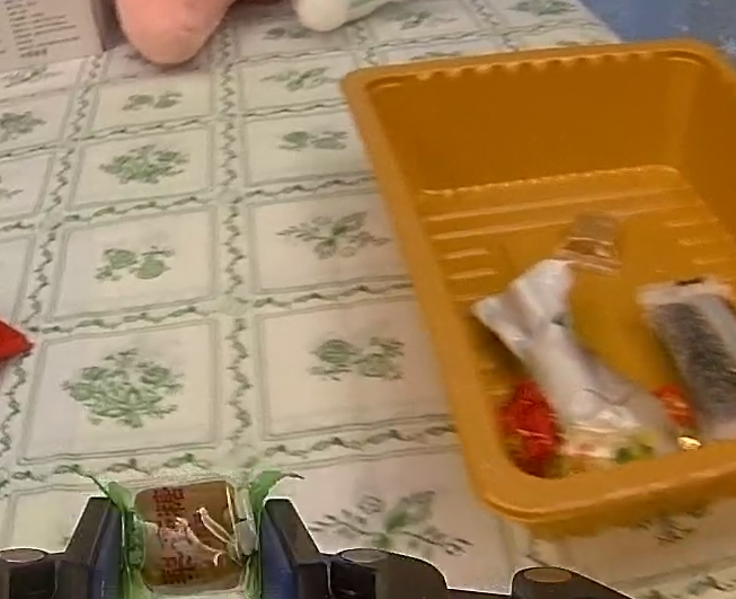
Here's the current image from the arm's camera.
Q1. I need the depth offset of the spot at pixel (626, 76) relative to the spot at pixel (661, 384), please. Answer in a sentence.
A1. Seen from the camera, the spot at pixel (626, 76) lies further off than the spot at pixel (661, 384) by about 96 millimeters.

Q2. I need the depth offset of the spot at pixel (255, 78) relative to the spot at pixel (533, 152), please. Answer in a sentence.
A2. Seen from the camera, the spot at pixel (255, 78) lies further off than the spot at pixel (533, 152) by about 110 millimeters.

Q3. Work out how far the spot at pixel (717, 97) is from the camera's viewpoint. Answer in a sentence.
A3. The spot at pixel (717, 97) is at a depth of 415 millimeters.

Q4. What distance separates the spot at pixel (630, 279) from the camera? Answer in a sentence.
A4. The range from the camera to the spot at pixel (630, 279) is 386 millimeters.

Q5. what is distance of the spot at pixel (130, 220) to the camera
Answer in a sentence.
A5. The z-distance from the camera to the spot at pixel (130, 220) is 433 millimeters.

Q6. Please give distance of the spot at pixel (130, 220) from the spot at pixel (533, 152). Answer in a sentence.
A6. The spot at pixel (130, 220) and the spot at pixel (533, 152) are 217 millimeters apart.

